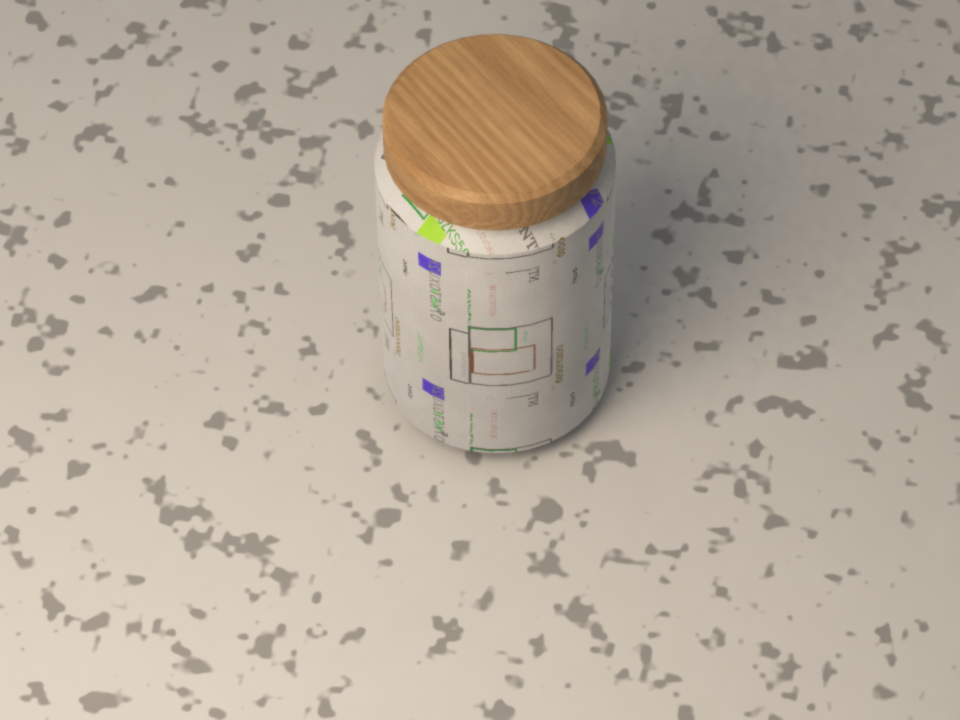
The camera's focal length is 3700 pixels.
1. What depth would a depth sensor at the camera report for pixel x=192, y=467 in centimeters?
The scene depth at pixel x=192, y=467 is 107.4 cm.
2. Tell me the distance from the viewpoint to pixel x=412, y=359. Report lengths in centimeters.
The z-distance from the camera to pixel x=412, y=359 is 105.0 cm.
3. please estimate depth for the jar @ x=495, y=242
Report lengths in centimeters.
The jar @ x=495, y=242 has a depth from the camera of 99.6 cm.
